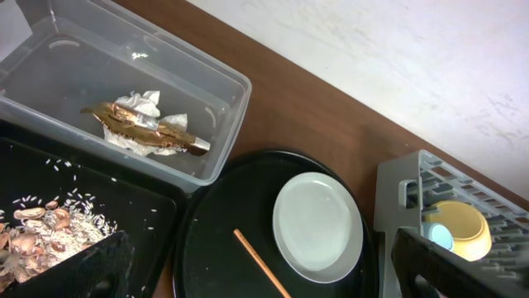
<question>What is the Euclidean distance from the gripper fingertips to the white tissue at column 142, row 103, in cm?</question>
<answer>34.9</answer>
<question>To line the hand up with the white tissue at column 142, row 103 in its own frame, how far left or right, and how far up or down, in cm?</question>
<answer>left: 17.6, down: 3.7</answer>
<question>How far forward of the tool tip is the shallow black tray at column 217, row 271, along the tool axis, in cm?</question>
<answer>20.5</answer>
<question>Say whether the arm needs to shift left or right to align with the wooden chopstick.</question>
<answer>left</answer>
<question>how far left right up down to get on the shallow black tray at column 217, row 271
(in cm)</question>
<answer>left: 7.1, down: 26.4</answer>
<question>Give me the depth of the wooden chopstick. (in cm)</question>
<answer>42.6</answer>
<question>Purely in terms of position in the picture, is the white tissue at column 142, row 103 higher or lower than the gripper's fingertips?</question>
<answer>higher</answer>
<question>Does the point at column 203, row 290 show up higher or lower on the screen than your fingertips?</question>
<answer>lower</answer>
